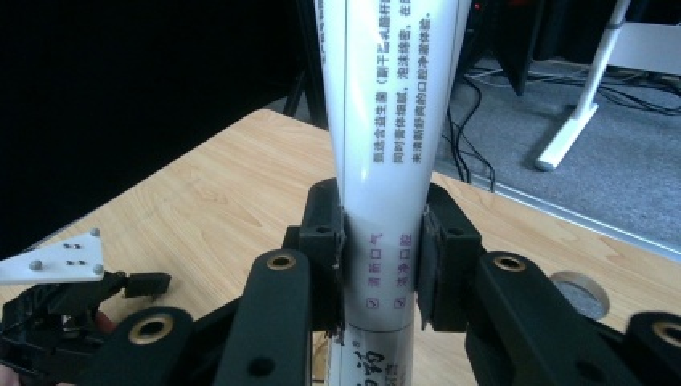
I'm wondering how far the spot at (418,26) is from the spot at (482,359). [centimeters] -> It comes to 6.7 centimeters.
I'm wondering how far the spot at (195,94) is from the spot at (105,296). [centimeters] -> It comes to 93.9 centimeters.
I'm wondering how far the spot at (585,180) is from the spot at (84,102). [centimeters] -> It comes to 155.3 centimeters.
